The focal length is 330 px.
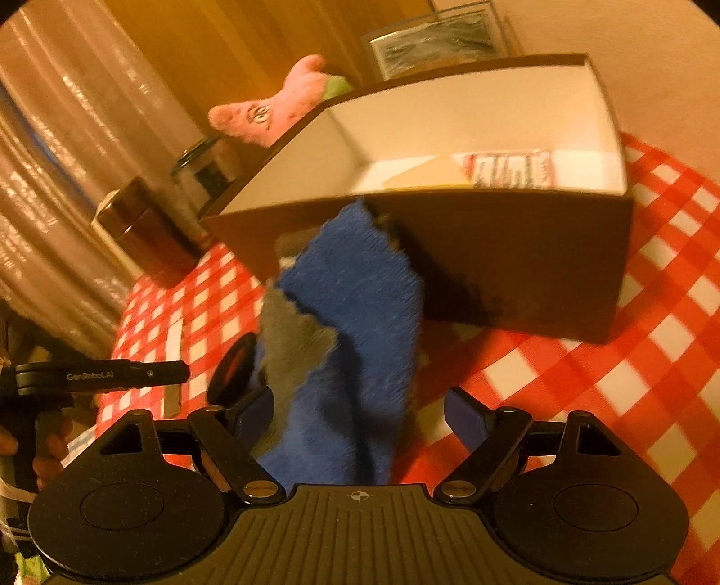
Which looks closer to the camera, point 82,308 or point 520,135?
point 520,135

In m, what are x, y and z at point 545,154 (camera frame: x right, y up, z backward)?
(0.205, 0.174, -0.302)

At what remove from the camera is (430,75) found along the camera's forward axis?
0.976 ft

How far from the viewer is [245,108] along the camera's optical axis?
0.458 m

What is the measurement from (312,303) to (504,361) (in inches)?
5.06

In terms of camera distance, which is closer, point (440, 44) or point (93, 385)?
point (93, 385)

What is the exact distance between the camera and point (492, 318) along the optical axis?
0.703 ft

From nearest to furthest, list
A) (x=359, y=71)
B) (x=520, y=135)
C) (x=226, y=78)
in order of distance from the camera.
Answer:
(x=520, y=135) < (x=226, y=78) < (x=359, y=71)

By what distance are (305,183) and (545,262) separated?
0.320m

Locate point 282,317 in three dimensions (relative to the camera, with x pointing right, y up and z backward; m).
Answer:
(-0.046, -0.003, -0.197)

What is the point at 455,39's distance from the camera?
354 mm

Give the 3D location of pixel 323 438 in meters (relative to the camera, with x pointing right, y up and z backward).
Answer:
(-0.020, -0.070, -0.176)

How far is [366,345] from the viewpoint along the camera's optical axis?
7.15 inches

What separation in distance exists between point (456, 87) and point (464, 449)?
1.138 ft

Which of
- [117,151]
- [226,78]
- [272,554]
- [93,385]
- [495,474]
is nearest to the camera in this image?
[272,554]

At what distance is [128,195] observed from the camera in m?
0.425

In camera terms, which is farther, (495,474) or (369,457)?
(369,457)

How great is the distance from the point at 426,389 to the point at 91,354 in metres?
2.256

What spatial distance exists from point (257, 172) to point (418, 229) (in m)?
0.243

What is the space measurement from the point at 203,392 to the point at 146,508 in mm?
318

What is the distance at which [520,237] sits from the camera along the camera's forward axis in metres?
0.144

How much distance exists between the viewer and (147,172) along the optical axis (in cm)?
114.0

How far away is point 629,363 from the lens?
0.522 feet
